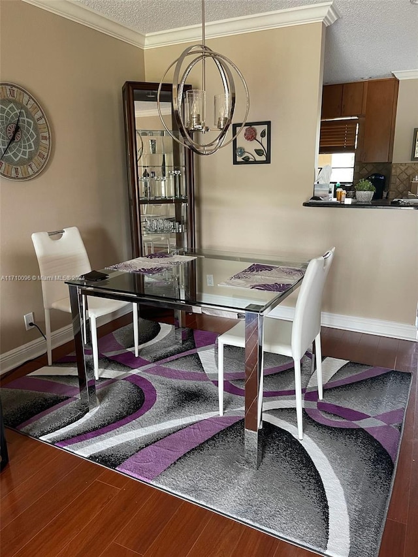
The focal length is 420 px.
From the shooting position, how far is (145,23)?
3.58 metres

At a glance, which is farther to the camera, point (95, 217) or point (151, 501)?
point (95, 217)

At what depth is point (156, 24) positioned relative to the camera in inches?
141

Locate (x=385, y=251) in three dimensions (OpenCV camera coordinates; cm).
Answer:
(142, -22, 338)

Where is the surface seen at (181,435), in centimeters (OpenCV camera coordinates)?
(-14, 82, 219)

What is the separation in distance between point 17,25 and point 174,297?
2.21 metres

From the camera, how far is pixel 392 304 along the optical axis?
3.44 metres

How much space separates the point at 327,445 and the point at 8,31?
317 centimetres

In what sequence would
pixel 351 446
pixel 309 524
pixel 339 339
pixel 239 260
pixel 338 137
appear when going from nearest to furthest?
pixel 309 524 → pixel 351 446 → pixel 239 260 → pixel 339 339 → pixel 338 137

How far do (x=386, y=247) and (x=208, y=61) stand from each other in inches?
89.6

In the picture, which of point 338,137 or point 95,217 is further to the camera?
point 338,137

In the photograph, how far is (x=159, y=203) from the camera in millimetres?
3859

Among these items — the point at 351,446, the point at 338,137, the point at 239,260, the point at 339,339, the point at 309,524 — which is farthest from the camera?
the point at 338,137

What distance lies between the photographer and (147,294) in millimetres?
2119

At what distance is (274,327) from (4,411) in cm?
163

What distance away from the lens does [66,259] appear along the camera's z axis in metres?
3.04

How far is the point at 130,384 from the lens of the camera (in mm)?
2699

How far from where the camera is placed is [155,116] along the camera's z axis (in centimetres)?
375

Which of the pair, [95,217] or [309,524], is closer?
[309,524]

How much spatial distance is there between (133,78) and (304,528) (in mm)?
3810

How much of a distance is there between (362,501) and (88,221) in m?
2.86

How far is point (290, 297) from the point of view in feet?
12.7

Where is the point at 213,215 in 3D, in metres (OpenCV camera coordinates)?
(0.04, -0.62, 4.07)
